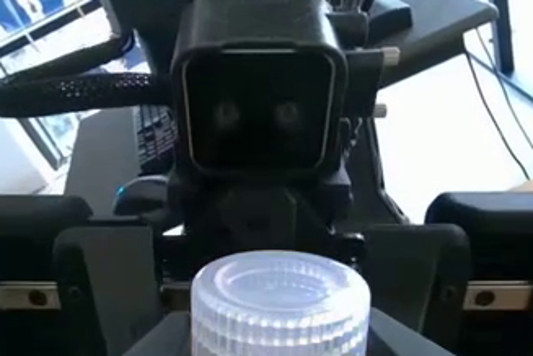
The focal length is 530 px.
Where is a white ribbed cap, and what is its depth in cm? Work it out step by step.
Location: (277, 301)
Opposite edges: (193, 335), (365, 335)
Apparent size = 365 − 193 = 172 px
Physical size ≈ 2.8 cm
Depth = focal length × physical size / apparent size = 530 × 2.8 / 172 = 8.6 cm
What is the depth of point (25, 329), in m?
0.158
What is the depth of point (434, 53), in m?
0.770
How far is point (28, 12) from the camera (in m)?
2.660
